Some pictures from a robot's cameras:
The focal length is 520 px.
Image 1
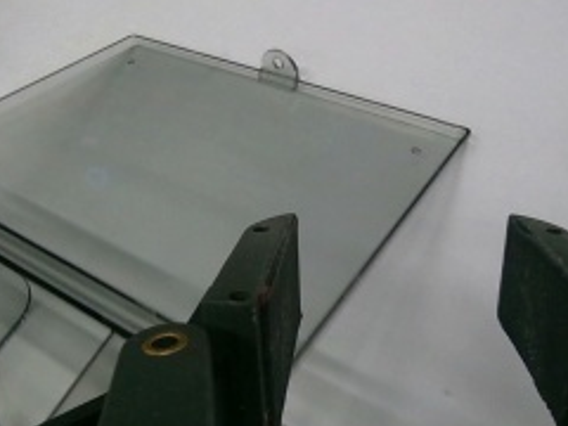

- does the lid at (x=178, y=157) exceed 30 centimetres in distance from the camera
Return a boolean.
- false
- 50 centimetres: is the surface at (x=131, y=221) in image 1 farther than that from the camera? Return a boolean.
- false
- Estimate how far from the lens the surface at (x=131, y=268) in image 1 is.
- 20.7 centimetres.
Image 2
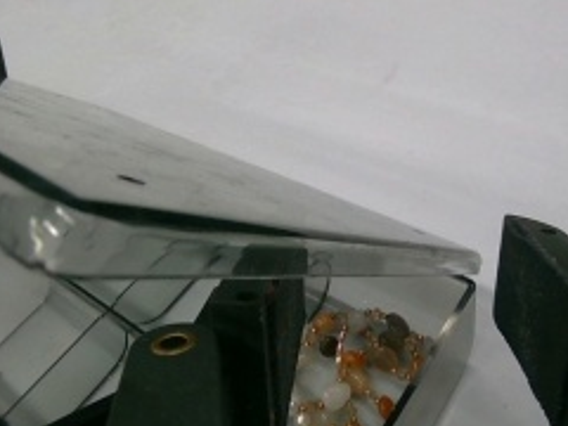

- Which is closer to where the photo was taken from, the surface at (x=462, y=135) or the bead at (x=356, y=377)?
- The closer one is the bead at (x=356, y=377).
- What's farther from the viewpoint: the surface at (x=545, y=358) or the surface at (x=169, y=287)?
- The surface at (x=169, y=287), I'd say.
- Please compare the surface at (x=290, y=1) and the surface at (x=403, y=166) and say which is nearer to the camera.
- The surface at (x=403, y=166) is closer.
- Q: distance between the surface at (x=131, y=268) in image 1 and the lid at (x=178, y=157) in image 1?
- approx 5.4 centimetres
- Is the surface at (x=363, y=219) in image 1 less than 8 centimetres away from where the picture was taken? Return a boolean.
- false
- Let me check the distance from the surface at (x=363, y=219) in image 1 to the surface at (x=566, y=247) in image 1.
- About 10.9 centimetres.
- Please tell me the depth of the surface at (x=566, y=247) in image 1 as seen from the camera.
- About 8.1 centimetres.
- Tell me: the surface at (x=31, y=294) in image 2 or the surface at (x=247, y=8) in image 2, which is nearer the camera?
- The surface at (x=31, y=294) in image 2 is the nearer one.
